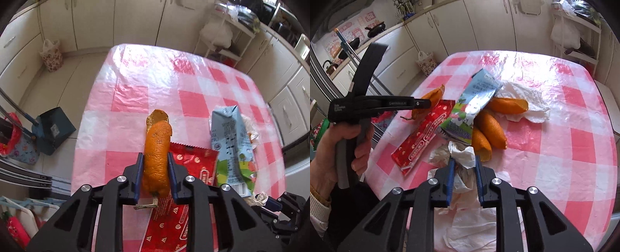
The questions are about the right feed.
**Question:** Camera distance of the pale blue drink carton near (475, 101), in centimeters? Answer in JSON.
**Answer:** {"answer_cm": 15.4}

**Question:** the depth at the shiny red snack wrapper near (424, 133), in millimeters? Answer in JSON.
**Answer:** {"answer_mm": 197}

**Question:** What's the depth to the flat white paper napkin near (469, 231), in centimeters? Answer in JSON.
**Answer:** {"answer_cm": 9.8}

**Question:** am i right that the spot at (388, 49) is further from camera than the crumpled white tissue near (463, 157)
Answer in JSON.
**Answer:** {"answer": true}

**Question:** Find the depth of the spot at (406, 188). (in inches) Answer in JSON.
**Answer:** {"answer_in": 6.2}

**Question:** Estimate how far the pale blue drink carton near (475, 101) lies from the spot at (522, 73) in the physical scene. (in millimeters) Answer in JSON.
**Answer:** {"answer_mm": 176}

